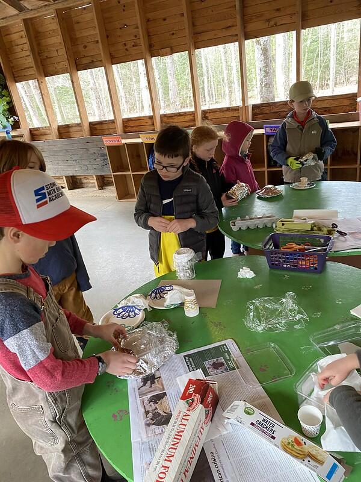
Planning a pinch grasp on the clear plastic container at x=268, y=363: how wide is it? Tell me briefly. It measures about 0.5 ft.
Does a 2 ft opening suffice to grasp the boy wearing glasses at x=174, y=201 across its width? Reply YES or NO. YES
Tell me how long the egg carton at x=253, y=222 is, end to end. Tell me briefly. I make the egg carton at x=253, y=222 about 0.8 ft.
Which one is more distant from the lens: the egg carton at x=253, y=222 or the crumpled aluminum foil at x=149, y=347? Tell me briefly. The egg carton, I'd say.
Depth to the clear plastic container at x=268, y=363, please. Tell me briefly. I'd say 4.0 ft.
